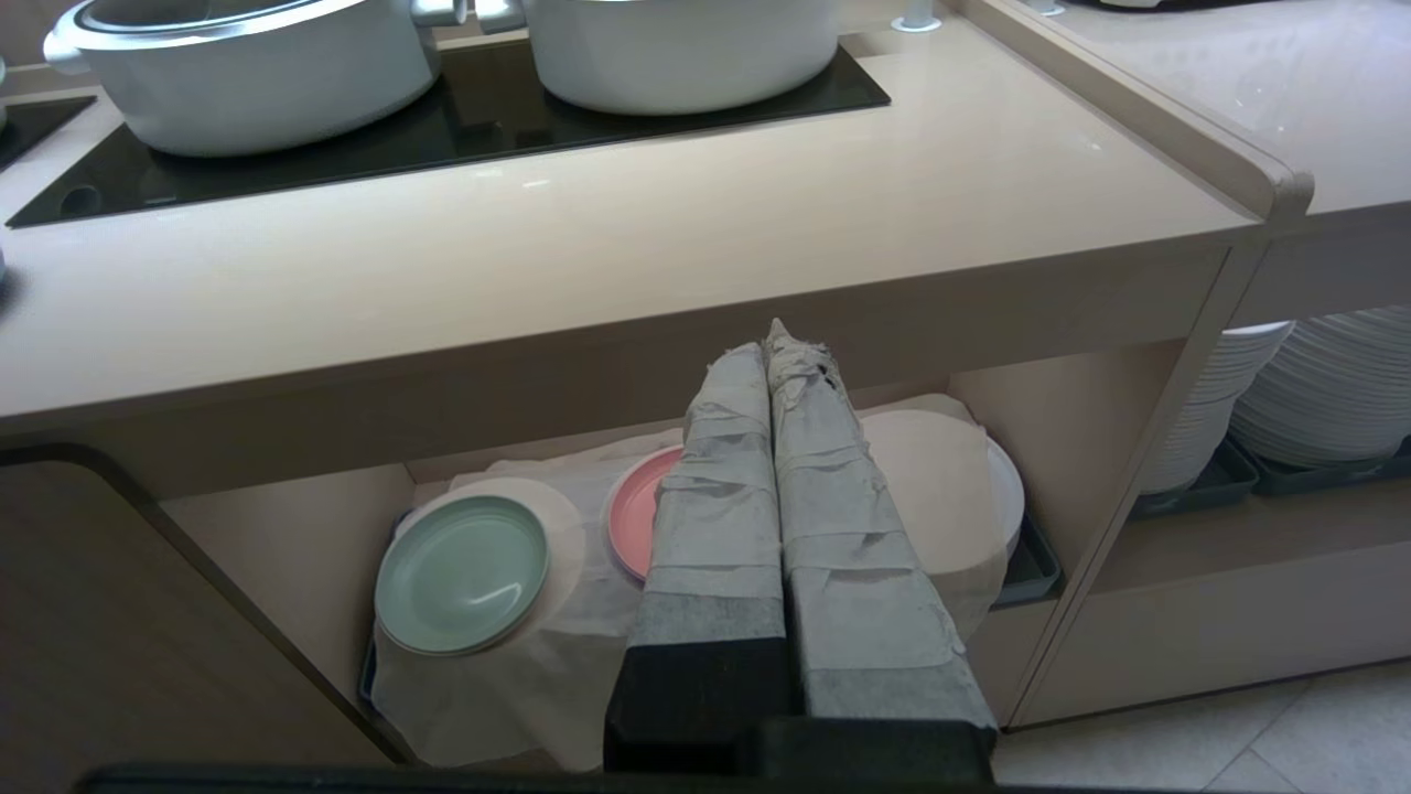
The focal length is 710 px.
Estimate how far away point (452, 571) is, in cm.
78.8
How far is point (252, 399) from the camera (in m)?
0.434
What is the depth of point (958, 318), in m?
0.474
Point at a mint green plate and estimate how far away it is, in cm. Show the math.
Location: (463, 571)
Endpoints: (379, 575), (546, 575)
Size in the image = 546 - 379 = 167 px
Physical size: about 18.6 cm
Distance from the camera = focal length * physical size / size in the image = 710 * 18.6 / 167 = 79.1 cm
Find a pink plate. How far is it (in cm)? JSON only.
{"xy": [629, 516], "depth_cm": 81.3}
